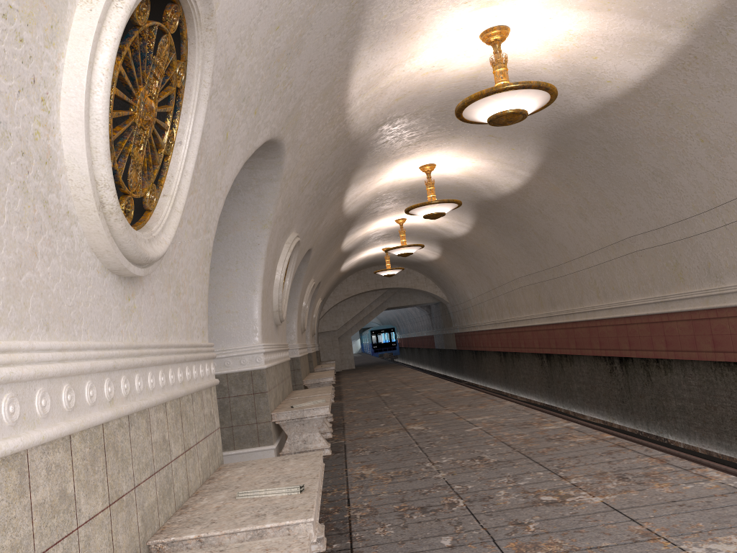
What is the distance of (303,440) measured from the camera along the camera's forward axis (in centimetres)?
666

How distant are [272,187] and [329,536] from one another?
11.1 feet

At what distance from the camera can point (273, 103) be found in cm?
451

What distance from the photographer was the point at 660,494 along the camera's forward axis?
12.5 ft

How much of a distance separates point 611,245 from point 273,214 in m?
6.40

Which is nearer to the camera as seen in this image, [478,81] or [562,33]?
[562,33]

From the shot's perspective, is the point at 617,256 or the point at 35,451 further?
the point at 617,256

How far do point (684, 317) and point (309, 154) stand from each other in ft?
19.0

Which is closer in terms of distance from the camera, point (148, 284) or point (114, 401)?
point (114, 401)

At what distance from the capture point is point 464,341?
24.4 m

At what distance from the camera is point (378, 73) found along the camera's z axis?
627cm

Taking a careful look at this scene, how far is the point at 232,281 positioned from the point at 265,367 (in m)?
0.95

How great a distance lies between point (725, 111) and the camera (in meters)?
6.48

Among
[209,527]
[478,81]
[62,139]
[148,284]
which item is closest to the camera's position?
[62,139]

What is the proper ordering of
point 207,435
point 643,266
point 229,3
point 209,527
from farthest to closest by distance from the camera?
point 643,266 > point 207,435 > point 229,3 > point 209,527

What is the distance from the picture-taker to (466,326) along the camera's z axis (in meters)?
23.6

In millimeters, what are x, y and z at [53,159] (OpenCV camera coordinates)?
(-878, -326, 1780)

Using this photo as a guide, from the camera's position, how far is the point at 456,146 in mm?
10188

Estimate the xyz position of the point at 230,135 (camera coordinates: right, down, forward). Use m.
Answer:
(-0.84, -0.85, 3.87)

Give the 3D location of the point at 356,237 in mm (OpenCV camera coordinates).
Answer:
(-301, -994, 16170)

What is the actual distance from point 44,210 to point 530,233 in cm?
1231

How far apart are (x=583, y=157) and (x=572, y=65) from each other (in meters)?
2.35

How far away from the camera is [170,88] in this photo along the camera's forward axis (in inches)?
104
